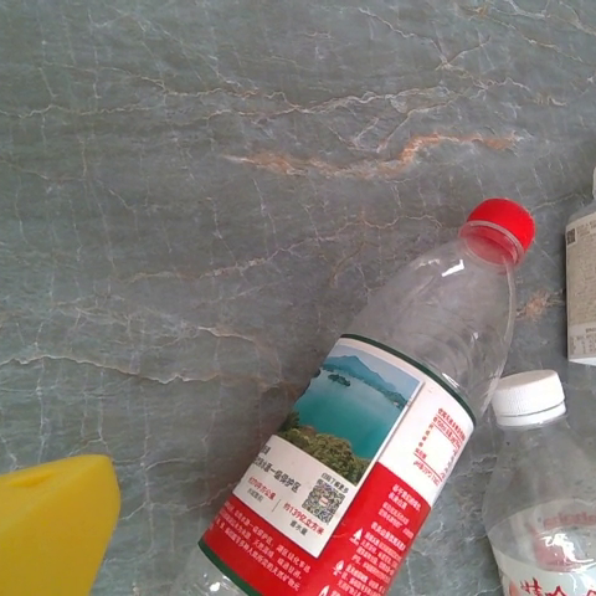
Question: From the camera's view, the space between the white cap located at (528, 397) and the red-and-white label located at (324, 515) lies on which side of the red-and-white label located at (324, 515), left or right?
Answer: Right

Question: To keep a napkin apart from the white cap located at (528, 397), which side of the photo, left or right, should it be placed on?
Answer: Left

Question: If the picture were flipped upside down, would the red-and-white label located at (324, 515) be below the white cap located at (528, 397)?
Answer: No

